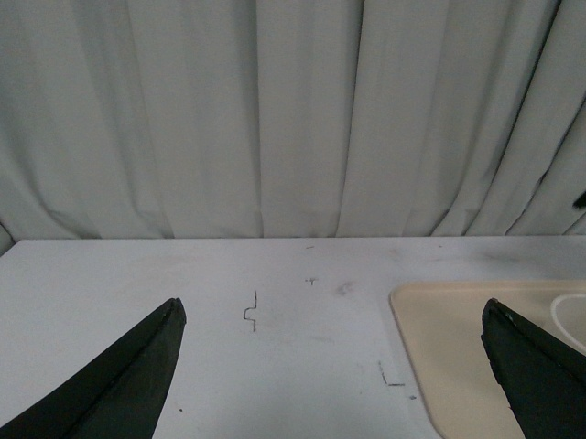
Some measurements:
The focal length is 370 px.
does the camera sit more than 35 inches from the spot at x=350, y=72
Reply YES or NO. NO
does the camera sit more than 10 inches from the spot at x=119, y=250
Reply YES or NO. YES
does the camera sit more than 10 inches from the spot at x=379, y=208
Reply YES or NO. YES
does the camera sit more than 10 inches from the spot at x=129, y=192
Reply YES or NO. YES
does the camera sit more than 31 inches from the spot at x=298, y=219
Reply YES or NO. NO
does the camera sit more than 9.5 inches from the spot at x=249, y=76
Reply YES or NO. YES
